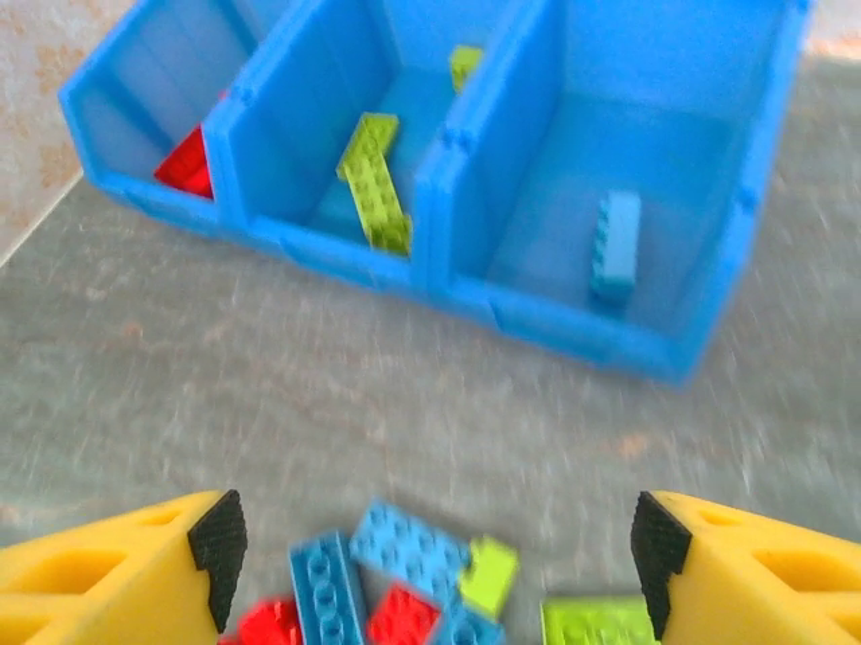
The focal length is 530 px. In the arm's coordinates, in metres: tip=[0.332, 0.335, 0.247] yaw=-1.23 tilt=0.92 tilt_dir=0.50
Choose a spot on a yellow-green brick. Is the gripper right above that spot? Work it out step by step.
Yellow-green brick: at (486, 583)
Going straight down, the gripper lands at: (520, 555)
Offset right in the picture ~ -0.017 m
Offset up in the picture ~ -0.014 m
Picture right, in the arm's axes = (cos(yaw), sin(yaw)) = (cos(-1.23), sin(-1.23)) = (0.334, -0.942)
Picture up, in the arm's axes = (-sin(yaw), cos(yaw)) = (0.942, 0.334)
Move = offset right * picture right + offset up * picture up = -0.017 * (0.334, -0.942) + (-0.014) * (0.942, 0.334) = (-0.019, 0.011) m
New position = tip + move = (0.332, 0.335) + (-0.019, 0.011) = (0.313, 0.346) m
Length of the move = sqrt((-0.019)**2 + 0.011**2) = 0.022 m
Lined up (within 0.02 m)? 0.022 >= 0.02, so no
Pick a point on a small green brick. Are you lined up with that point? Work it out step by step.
Small green brick: at (572, 621)
Going straight down, the gripper lands at: (520, 555)
Offset right in the picture ~ 0.025 m
Offset up in the picture ~ -0.032 m
Picture right, in the arm's axes = (cos(yaw), sin(yaw)) = (cos(-1.23), sin(-1.23)) = (0.334, -0.942)
Picture up, in the arm's axes = (-sin(yaw), cos(yaw)) = (0.942, 0.334)
Move = offset right * picture right + offset up * picture up = 0.025 * (0.334, -0.942) + (-0.032) * (0.942, 0.334) = (-0.022, -0.034) m
New position = tip + move = (0.332, 0.335) + (-0.022, -0.034) = (0.310, 0.301) m
Length of the move = sqrt((-0.022)**2 + (-0.034)**2) = 0.040 m
Lined up (within 0.02 m)? 0.040 >= 0.02, so no
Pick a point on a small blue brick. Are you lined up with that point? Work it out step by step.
Small blue brick: at (327, 590)
Going straight down, the gripper lands at: (520, 555)
Offset right in the picture ~ -0.106 m
Offset up in the picture ~ -0.019 m
Picture right, in the arm's axes = (cos(yaw), sin(yaw)) = (cos(-1.23), sin(-1.23)) = (0.334, -0.942)
Picture up, in the arm's axes = (-sin(yaw), cos(yaw)) = (0.942, 0.334)
Move = offset right * picture right + offset up * picture up = -0.106 * (0.334, -0.942) + (-0.019) * (0.942, 0.334) = (-0.053, 0.094) m
New position = tip + move = (0.332, 0.335) + (-0.053, 0.094) = (0.279, 0.429) m
Length of the move = sqrt((-0.053)**2 + 0.094**2) = 0.108 m
Lined up (within 0.02 m)? 0.108 >= 0.02, so no
